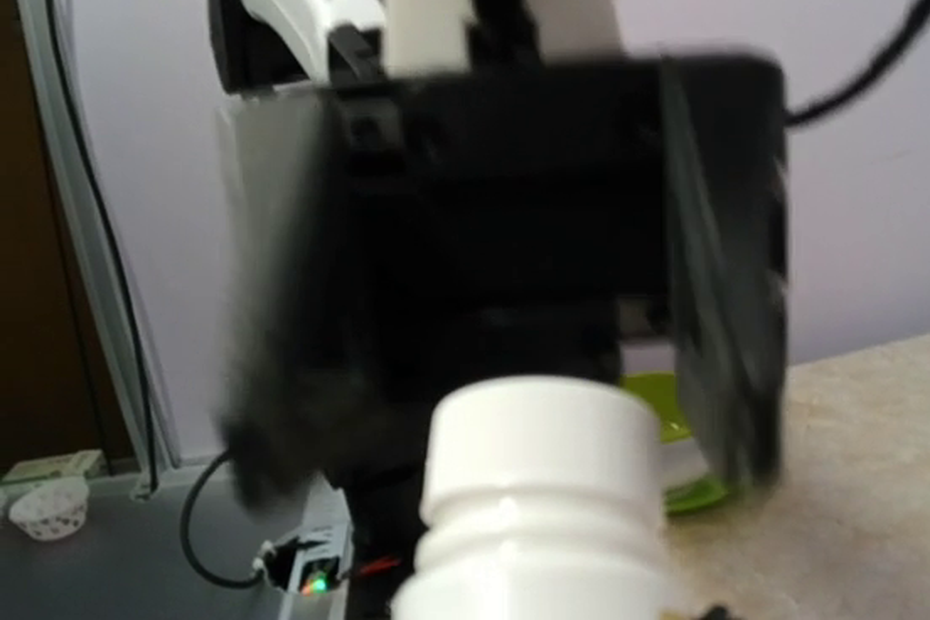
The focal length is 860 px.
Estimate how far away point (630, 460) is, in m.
0.090
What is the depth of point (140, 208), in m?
0.756
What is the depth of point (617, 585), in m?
0.078
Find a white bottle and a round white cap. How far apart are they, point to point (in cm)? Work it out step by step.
White bottle: at (541, 509), depth ≈ 8.2 cm
Round white cap: at (575, 435), depth ≈ 8.8 cm
Gap in the image plane ≈ 0.7 cm
Depth gap = 8.8 - 8.2 = 0.6 cm
Straight-line distance = sqrt(gap in the image plane^2 + depth gap^2) = sqrt(0.7^2 + 0.6^2) = 0.9 cm
